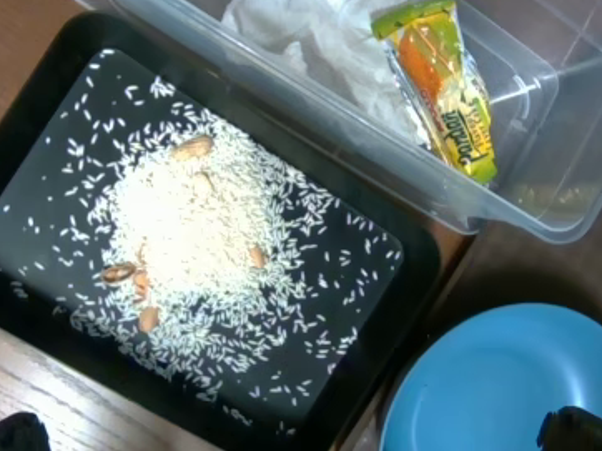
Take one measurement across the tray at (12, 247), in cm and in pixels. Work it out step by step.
Actual size: about 20.8 cm
Edge pixels: (107, 385), (270, 110)
Apparent size = sqrt((270 - 107)^2 + (385 - 110)^2) = 320 px
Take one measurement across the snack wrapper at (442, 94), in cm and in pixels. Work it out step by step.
Actual size: about 4.8 cm
Edge pixels: (412, 106), (481, 81)
Apparent size = sqrt((481 - 412)^2 + (106 - 81)^2) = 73 px
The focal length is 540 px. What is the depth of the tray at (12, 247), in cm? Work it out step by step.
Depth = focal length * actual size / apparent size = 540 * 20.8 / 320 = 35.1 cm
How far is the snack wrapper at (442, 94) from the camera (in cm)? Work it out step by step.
Depth = focal length * actual size / apparent size = 540 * 4.8 / 73 = 35.5 cm
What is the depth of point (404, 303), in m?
0.38
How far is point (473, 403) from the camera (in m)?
0.40
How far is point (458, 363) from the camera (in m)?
0.40
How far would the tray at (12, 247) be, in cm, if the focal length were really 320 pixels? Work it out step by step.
Depth = focal length * actual size / apparent size = 320 * 20.8 / 320 = 20.8 cm
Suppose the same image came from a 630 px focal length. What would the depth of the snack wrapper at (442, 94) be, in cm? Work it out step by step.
Depth = focal length * actual size / apparent size = 630 * 4.8 / 73 = 41.4 cm
